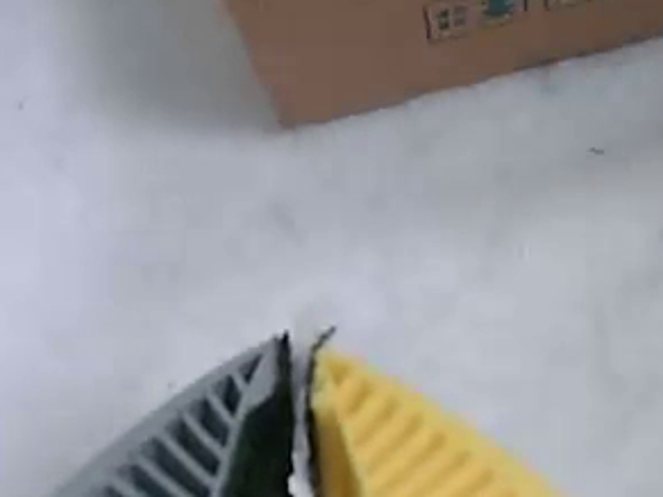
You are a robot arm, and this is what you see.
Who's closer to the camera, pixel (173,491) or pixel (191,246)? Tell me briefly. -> That's pixel (173,491).
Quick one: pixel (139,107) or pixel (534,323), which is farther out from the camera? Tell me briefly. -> Pixel (139,107), I'd say.
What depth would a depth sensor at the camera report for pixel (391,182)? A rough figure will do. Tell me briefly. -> The depth is 21 centimeters.
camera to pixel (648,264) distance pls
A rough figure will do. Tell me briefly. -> Close to 19 centimeters.
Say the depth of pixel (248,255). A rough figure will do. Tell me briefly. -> It's about 21 centimeters away.
